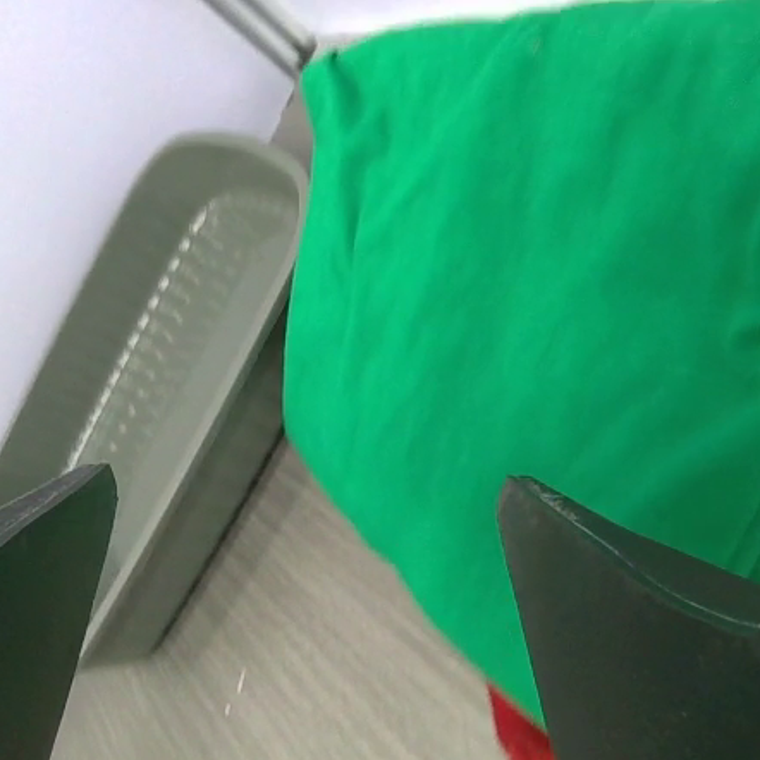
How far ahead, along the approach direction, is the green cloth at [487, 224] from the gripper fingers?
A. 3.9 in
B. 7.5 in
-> A
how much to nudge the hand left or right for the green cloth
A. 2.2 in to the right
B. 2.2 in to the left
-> A
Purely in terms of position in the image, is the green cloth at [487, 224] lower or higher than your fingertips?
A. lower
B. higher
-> B
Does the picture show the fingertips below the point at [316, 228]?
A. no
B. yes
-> B
